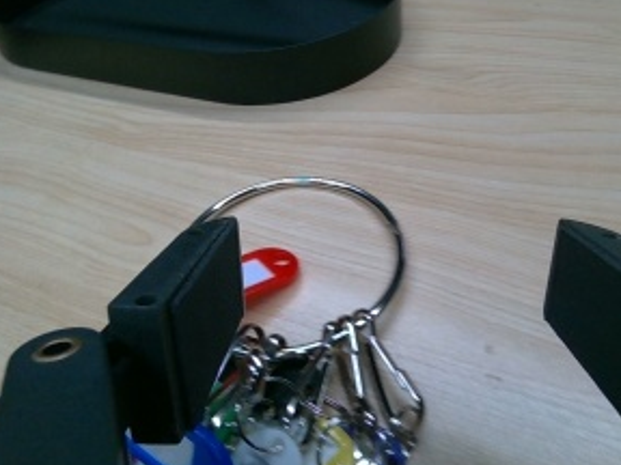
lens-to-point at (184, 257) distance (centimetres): 9
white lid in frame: N
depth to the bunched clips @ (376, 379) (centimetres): 13
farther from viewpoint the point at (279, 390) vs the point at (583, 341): point at (279, 390)
